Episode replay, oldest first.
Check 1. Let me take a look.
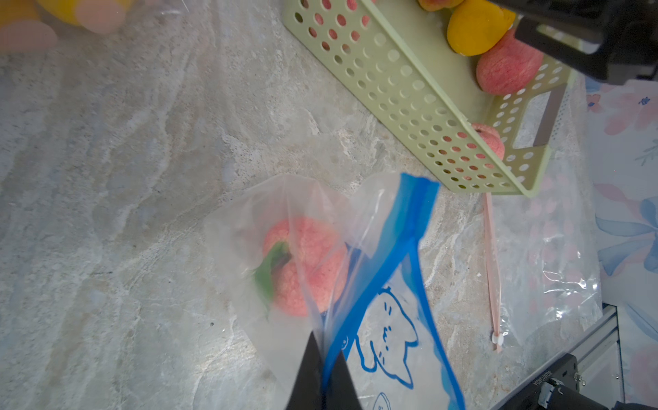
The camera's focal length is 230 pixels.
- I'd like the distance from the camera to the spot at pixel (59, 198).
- About 15 centimetres.
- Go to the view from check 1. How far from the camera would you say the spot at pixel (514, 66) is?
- About 27 centimetres.
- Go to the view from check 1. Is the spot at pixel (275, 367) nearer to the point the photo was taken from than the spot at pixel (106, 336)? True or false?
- False.
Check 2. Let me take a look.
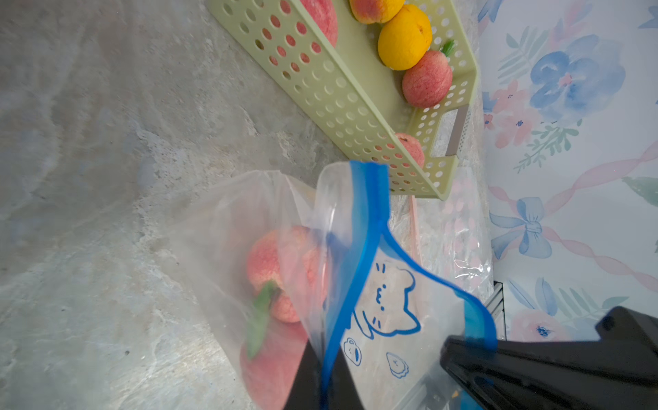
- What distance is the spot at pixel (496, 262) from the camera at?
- About 63 centimetres.
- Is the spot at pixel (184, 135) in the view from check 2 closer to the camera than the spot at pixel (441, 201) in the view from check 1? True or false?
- True.
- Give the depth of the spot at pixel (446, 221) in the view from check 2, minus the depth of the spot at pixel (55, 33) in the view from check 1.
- 28 centimetres.
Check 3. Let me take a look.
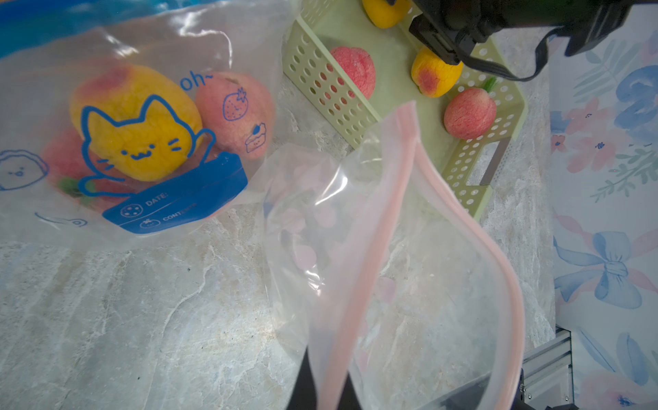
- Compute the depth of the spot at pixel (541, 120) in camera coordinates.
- About 49 centimetres.
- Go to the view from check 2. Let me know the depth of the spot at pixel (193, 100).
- About 18 centimetres.
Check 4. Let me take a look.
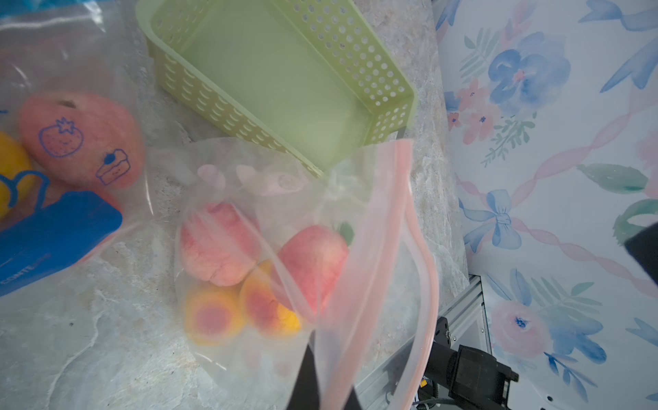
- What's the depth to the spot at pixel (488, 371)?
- About 35 centimetres.
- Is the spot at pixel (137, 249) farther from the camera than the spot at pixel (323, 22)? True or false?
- False.
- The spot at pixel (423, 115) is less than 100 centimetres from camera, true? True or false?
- True.
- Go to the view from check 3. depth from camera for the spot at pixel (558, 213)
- About 54 centimetres.
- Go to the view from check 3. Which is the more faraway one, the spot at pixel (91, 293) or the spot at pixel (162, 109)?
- The spot at pixel (91, 293).
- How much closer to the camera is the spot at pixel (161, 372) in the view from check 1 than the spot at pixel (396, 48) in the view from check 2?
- 11 centimetres.
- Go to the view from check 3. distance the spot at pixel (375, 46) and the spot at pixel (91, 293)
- About 40 centimetres.
